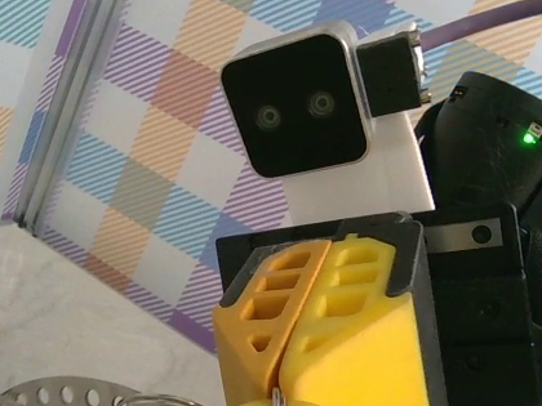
camera-to-surface at (404, 245) distance (metres) = 0.133
more distant: the surface at (411, 58) or the surface at (36, 66) = surface at (36, 66)
direct distance the surface at (36, 66)–the surface at (441, 300) (metres) = 0.727
which nearer the surface at (441, 300) or the surface at (50, 49) = surface at (441, 300)
estimated depth of the surface at (328, 98) (metres) = 0.162
